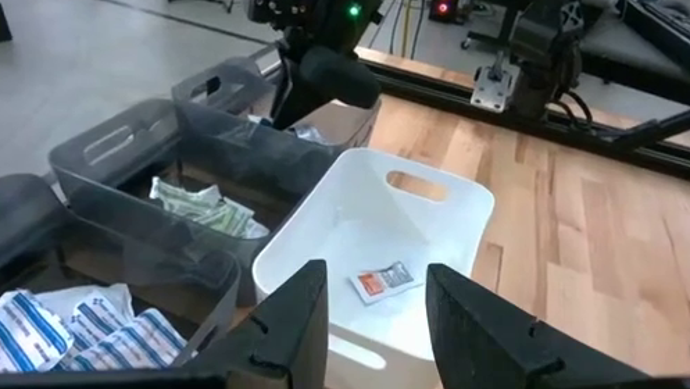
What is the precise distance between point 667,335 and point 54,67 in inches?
122.08

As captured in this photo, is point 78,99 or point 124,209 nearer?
point 124,209

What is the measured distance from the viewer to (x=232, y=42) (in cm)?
328.2

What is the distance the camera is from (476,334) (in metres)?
0.076

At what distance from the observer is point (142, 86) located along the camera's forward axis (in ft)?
8.456

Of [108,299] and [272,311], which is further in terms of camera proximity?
[108,299]

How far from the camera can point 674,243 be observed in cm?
50.2

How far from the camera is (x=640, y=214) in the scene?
0.540m

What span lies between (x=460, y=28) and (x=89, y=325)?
4366mm

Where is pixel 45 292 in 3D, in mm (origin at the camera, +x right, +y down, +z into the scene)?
(-225, 73, 331)

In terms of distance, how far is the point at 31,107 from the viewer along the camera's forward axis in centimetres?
224.1

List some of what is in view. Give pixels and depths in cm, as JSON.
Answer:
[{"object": "white tray", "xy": [450, 199], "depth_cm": 40.6}]

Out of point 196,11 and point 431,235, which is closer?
point 431,235

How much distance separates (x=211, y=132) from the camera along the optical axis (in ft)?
1.454

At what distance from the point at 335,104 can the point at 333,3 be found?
0.159 meters

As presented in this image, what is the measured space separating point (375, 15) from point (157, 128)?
0.768ft

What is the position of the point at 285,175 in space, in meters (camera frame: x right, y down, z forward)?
(-0.058, -0.018, 0.436)

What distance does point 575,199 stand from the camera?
0.548m
